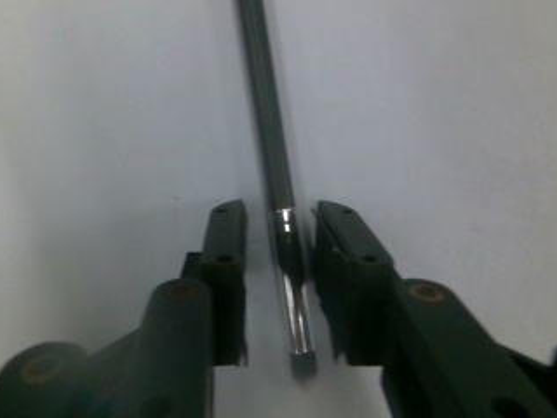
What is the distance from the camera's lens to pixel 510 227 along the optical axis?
0.116 metres

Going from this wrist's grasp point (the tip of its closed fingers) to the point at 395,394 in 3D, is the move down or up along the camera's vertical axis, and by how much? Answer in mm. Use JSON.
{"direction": "down", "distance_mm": 26}

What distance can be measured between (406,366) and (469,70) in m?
0.087

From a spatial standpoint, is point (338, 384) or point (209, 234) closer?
point (209, 234)

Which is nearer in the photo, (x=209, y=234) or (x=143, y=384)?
(x=143, y=384)

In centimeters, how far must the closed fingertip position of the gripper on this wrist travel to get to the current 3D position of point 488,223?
6.2

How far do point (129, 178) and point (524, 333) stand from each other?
12.5cm

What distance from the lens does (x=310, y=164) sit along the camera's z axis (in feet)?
0.361

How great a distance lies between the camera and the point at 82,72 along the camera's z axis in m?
0.103

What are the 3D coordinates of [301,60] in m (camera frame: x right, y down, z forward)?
(0.006, -0.042, 0.108)

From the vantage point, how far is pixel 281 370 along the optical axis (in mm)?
114

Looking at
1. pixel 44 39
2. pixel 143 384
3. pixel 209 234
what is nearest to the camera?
pixel 143 384

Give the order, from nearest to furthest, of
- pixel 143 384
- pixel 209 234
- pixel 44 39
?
pixel 143 384
pixel 209 234
pixel 44 39

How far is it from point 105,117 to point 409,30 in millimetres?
90

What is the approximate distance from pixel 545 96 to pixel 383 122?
4.7 centimetres

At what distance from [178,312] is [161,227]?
5.2 cm

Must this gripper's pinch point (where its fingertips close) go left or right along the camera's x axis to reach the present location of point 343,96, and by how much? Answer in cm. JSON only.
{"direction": "right", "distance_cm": 1.9}

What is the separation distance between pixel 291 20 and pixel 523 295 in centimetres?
10.5

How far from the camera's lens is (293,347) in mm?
111

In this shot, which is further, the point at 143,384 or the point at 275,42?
the point at 275,42

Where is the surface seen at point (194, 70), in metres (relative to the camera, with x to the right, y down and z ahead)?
(-0.024, -0.039, 0.106)

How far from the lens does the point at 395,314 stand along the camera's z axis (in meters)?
0.066

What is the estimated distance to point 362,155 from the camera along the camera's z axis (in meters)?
0.111

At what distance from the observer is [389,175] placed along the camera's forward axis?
0.367 feet

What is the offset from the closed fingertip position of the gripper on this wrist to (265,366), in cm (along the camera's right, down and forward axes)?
(-0.3, 4.1, 0.1)

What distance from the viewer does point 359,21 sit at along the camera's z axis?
0.354 feet

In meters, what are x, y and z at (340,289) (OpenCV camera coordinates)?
(0.012, 0.016, 0.075)
